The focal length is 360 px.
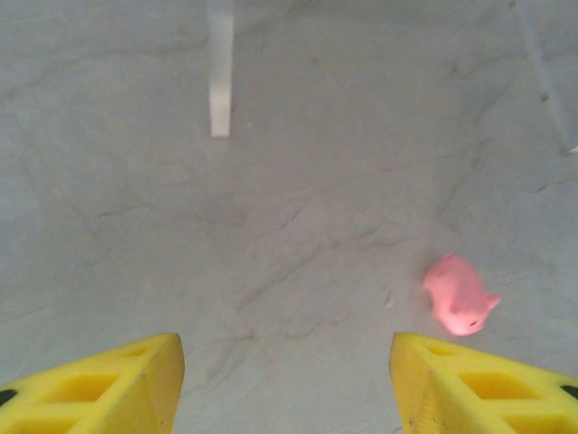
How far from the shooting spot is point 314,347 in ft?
0.68

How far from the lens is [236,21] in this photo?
0.906 feet

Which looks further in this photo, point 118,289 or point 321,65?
point 321,65

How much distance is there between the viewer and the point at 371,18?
0.30 m

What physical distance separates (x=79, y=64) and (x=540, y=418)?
293 millimetres

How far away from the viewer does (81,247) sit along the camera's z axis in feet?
0.66

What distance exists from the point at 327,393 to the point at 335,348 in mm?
25

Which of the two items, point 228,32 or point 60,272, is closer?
point 228,32

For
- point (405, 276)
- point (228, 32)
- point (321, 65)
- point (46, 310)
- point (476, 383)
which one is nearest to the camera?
point (476, 383)

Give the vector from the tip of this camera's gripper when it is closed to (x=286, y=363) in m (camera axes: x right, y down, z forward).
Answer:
(0.001, 0.047, 0.108)

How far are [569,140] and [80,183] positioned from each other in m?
0.37

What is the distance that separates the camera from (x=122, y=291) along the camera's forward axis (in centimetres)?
19.8

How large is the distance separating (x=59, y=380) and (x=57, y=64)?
245 mm

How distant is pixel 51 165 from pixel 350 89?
0.699 feet

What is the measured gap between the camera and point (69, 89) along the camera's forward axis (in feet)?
0.77

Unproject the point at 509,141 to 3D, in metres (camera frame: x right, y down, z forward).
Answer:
(0.182, -0.062, 0.283)

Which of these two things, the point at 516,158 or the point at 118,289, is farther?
the point at 516,158

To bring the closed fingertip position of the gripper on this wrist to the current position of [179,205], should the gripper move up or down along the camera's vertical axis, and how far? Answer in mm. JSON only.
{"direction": "up", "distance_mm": 43}

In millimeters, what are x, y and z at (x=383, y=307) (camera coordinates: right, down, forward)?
(62, 56, 220)

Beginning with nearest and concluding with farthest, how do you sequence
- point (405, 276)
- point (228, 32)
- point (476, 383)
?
point (476, 383)
point (228, 32)
point (405, 276)

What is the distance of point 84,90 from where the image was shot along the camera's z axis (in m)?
0.23

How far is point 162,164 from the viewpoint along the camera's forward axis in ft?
0.75

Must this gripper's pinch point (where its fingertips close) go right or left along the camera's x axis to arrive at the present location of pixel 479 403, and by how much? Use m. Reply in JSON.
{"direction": "right", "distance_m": 0.031}

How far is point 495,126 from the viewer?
0.29 meters

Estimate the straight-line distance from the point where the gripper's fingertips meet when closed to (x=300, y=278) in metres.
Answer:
0.12

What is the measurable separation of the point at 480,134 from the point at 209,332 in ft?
0.82

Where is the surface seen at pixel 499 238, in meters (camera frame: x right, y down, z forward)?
(0.154, 0.014, 0.251)
